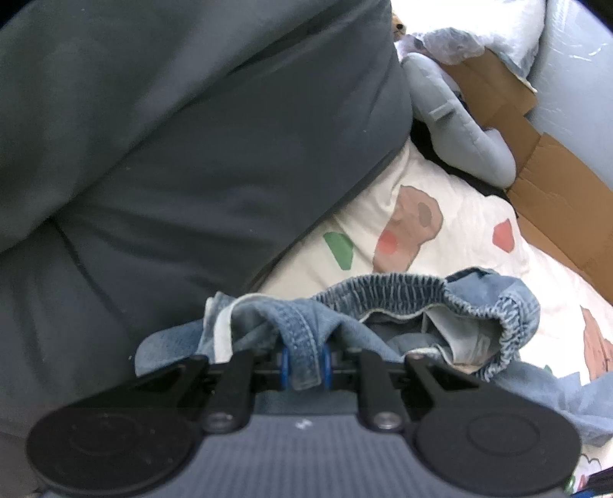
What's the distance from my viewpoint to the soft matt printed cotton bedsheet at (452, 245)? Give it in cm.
31.3 centimeters
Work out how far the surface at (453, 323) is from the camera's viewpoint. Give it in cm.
20.5 centimeters
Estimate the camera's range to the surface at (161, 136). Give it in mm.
138 millimeters
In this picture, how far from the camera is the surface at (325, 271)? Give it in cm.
29.4 centimeters
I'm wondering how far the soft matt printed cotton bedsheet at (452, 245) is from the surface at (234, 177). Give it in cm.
26.5 centimeters
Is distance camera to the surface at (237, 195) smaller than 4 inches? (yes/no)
no
